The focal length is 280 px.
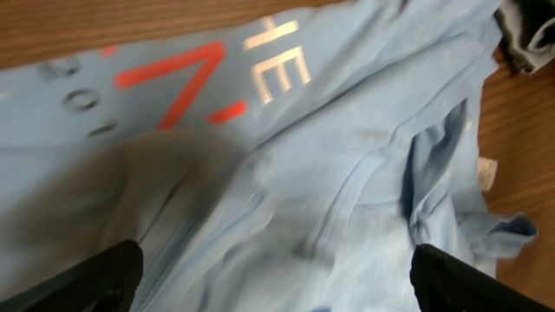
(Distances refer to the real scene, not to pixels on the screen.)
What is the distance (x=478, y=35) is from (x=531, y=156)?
128 mm

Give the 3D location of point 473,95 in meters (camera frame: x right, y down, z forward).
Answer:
(0.137, -0.043, 0.197)

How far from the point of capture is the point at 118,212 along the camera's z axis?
150mm

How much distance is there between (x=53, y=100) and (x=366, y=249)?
0.195m

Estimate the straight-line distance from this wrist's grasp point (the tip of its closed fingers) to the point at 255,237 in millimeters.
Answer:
72

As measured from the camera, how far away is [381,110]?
17.4 centimetres

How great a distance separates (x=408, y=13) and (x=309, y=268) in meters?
0.169

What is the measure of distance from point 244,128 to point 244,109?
11 mm

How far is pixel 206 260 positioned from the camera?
16.2 cm

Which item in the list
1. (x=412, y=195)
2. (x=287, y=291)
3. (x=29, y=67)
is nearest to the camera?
(x=29, y=67)

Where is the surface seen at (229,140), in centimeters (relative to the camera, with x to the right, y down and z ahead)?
(-2.9, -0.9, 16.7)

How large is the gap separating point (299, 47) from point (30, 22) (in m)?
0.135

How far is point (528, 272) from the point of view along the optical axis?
0.265 metres

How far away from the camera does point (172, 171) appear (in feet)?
0.504

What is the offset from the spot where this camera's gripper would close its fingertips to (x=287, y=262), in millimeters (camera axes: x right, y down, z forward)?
(6, 30, 74)

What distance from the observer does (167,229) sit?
15.5 centimetres

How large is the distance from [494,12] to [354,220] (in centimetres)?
19.5

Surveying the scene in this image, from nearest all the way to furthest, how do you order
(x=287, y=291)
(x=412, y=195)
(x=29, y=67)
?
(x=29, y=67)
(x=287, y=291)
(x=412, y=195)

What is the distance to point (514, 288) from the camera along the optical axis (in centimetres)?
26.1

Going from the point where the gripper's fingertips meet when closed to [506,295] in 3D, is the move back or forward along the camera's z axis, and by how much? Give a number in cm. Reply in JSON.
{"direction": "back", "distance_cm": 3.4}

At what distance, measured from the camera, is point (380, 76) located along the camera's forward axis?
172mm

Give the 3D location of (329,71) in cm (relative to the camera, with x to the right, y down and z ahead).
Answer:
(3.1, -5.2, 17.3)

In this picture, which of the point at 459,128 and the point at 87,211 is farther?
the point at 459,128

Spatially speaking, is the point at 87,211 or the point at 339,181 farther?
the point at 339,181

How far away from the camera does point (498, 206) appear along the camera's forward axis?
24.4 cm

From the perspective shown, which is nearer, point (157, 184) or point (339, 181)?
point (157, 184)

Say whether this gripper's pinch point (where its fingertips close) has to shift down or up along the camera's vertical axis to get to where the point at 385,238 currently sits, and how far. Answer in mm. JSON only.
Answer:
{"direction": "down", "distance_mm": 22}
